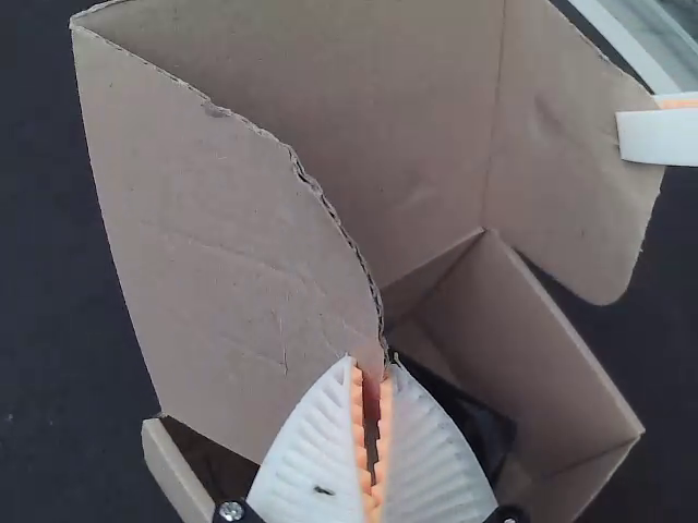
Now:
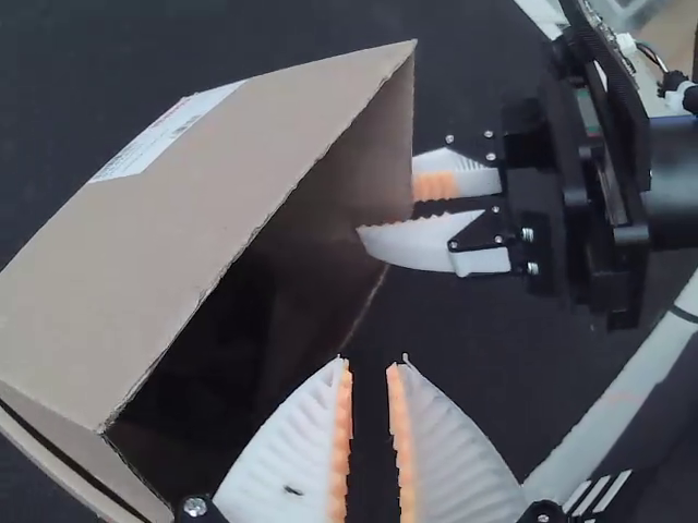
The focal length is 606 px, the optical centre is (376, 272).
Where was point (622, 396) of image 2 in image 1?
out of view
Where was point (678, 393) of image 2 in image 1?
out of view
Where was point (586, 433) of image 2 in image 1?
out of view
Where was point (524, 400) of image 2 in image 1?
out of view
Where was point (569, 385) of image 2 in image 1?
out of view
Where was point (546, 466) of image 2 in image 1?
out of view
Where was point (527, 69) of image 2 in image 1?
out of view
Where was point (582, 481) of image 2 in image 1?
out of view
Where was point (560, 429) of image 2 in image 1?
out of view
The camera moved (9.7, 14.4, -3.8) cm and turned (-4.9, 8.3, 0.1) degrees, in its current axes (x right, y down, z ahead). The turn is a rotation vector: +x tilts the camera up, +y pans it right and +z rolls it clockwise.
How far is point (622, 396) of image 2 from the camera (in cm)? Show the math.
In image 1: out of view, so can't triangulate
Estimated depth ≈ 43.4 cm
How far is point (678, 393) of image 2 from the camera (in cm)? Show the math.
In image 1: out of view, so can't triangulate
Estimated depth ≈ 47.1 cm
